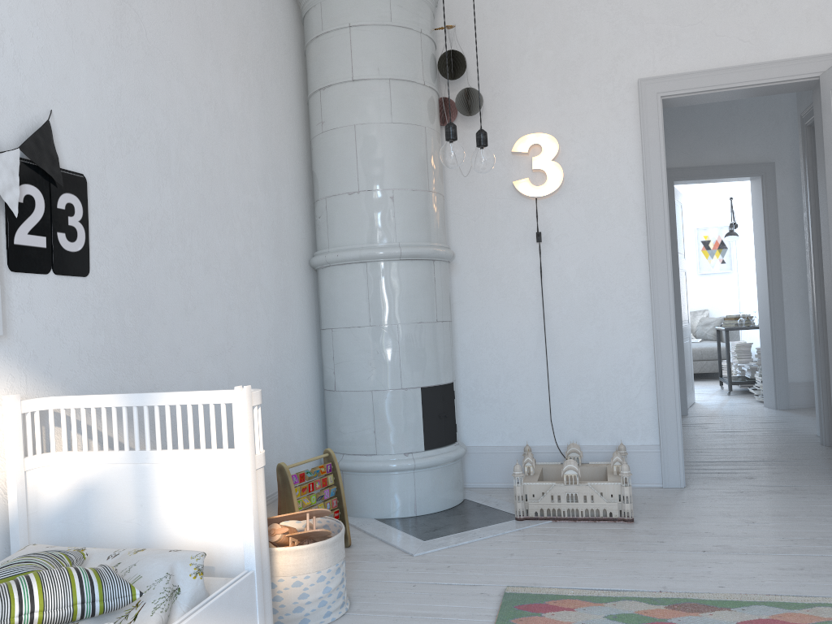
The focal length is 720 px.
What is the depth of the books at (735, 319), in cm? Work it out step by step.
Edges: (724, 318), (749, 320)
Real span ≈ 28.0 cm
Span in pixels = sqrt((749 - 724)^2 + (320 - 318)^2) = 25 px
Depth = focal length * real span / span in pixels = 720 * 28.0 / 25 = 806.4 cm
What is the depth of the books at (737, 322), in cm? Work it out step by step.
Edges: (722, 323), (752, 323)
Real span ≈ 32.8 cm
Span in pixels = 752 - 722 = 30 px
Depth = focal length * real span / span in pixels = 720 * 32.8 / 30 = 787.2 cm
